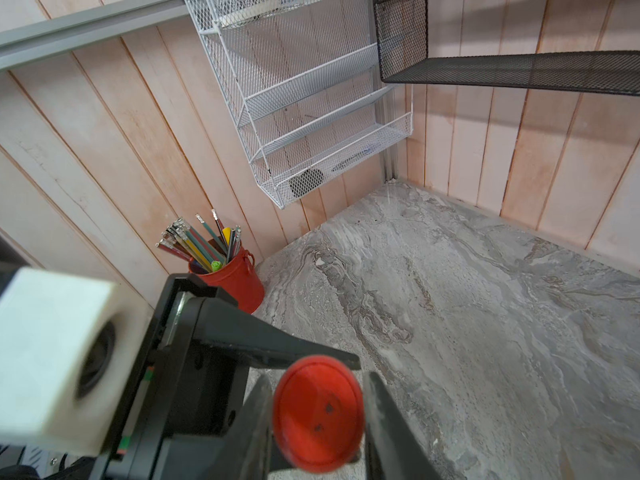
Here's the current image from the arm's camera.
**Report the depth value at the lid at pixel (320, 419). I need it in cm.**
8.5 cm.

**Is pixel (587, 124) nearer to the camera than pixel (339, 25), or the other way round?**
Pixel (587, 124).

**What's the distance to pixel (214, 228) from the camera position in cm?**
58.0 cm.

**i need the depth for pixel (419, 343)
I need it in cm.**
38.0 cm.

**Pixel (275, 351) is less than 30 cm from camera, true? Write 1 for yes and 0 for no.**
1

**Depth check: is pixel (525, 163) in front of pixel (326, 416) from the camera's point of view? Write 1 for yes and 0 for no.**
0

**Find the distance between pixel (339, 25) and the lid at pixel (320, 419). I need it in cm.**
64.8 cm.

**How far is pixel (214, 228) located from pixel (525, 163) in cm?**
60.4 cm.

